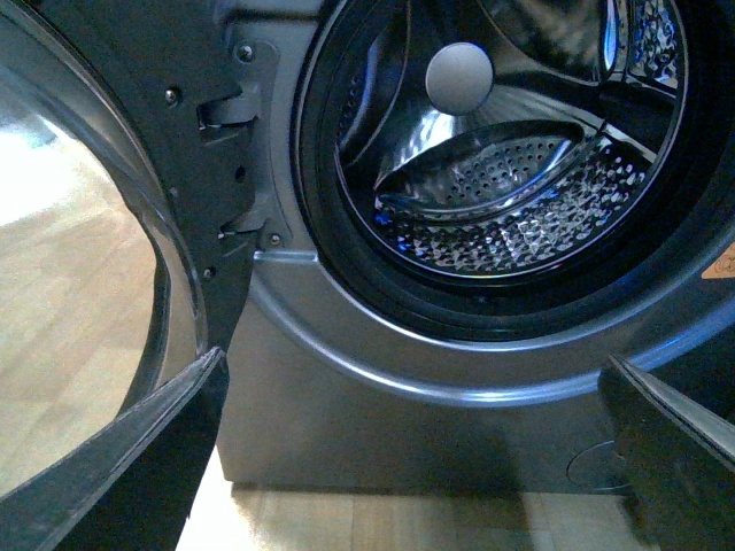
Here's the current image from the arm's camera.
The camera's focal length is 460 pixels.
(1) What distance separates the point at <148, 55> from the camera (millimeters)?
Solution: From the lens, the point at <148, 55> is about 230 mm away.
(2) what is distance between the point at <454, 32> and the wooden floor at <378, 522>
[millimeters]
Answer unknown if you can't see it.
Solution: Straight-line distance, the point at <454, 32> to the wooden floor at <378, 522>: 697 mm.
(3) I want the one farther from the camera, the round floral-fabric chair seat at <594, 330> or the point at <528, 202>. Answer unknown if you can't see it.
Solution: unknown
